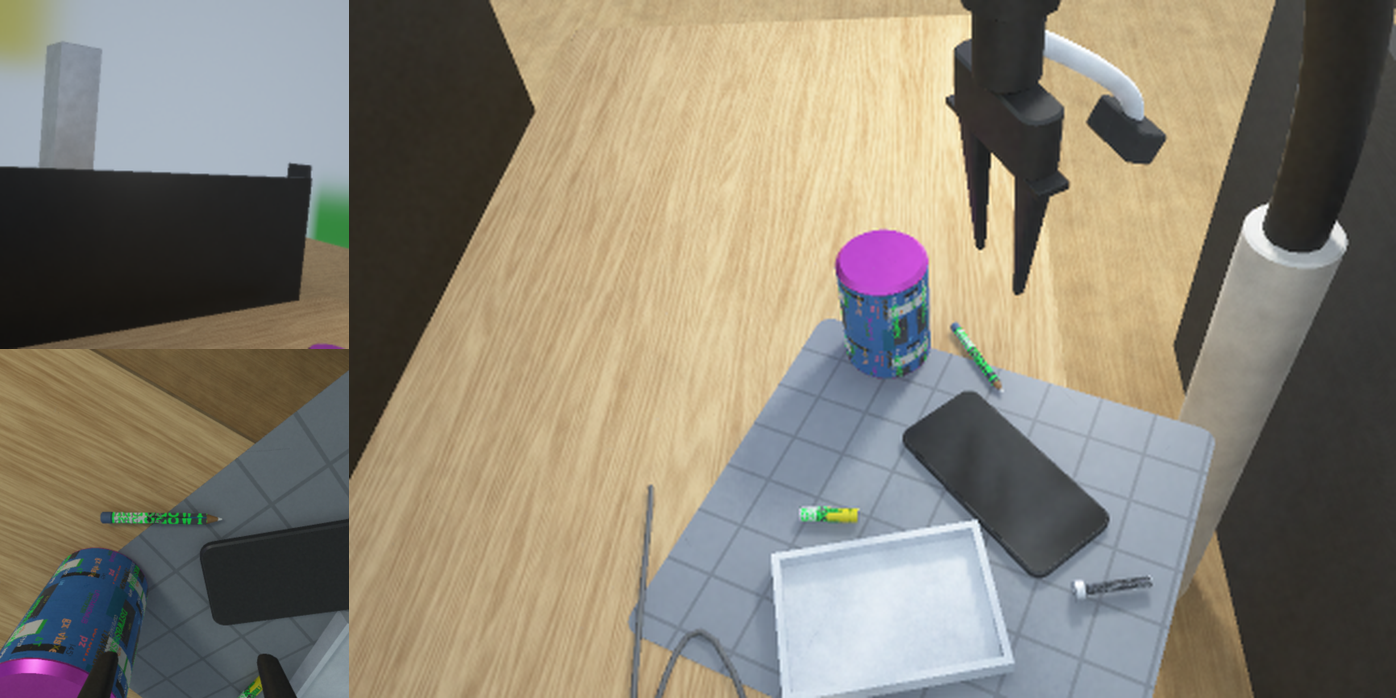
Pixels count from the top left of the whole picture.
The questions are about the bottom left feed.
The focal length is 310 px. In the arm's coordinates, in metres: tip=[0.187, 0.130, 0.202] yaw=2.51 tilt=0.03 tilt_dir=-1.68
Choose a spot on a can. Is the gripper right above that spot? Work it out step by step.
Can: at (68, 641)
Going straight down, the gripper lands at: (190, 516)
Offset right in the picture ≈ -0.059 m
Offset up in the picture ≈ -0.030 m
Picture right, in the arm's axes = (cos(yaw), sin(yaw)) = (cos(2.51), sin(2.51)) = (-0.807, 0.590)
Picture up, in the arm's axes = (-sin(yaw), cos(yaw)) = (-0.590, -0.807)
Move = offset right × picture right + offset up × picture up = -0.059 × (-0.807, 0.590) + (-0.030) × (-0.590, -0.807) = (0.065, -0.011) m
Goal = tip + move = (0.187, 0.130) + (0.065, -0.011) = (0.252, 0.119) m
Length of the move = √(0.065² + (-0.011)²) = 0.066 m
Lined up (within 0.02 m)? 0.066 ≥ 0.02, so no
